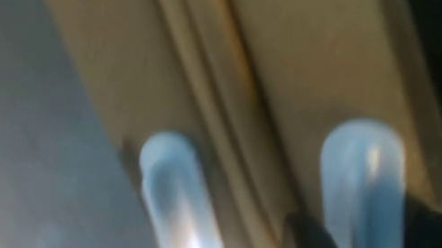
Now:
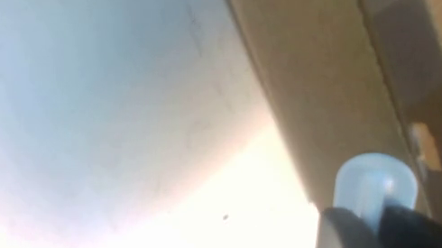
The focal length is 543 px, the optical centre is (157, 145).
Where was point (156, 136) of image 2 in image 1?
out of view
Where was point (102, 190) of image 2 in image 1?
out of view
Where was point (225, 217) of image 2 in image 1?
out of view
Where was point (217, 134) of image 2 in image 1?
out of view
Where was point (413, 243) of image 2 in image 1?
on the gripper
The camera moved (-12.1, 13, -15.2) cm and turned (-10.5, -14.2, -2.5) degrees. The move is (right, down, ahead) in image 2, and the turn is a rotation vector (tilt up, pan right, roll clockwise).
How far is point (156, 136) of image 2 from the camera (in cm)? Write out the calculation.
Same point in image 1: out of view, so can't triangulate
Depth ~ 30.6 cm
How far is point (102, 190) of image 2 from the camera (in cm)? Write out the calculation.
Same point in image 1: out of view, so can't triangulate
Depth ~ 27.8 cm
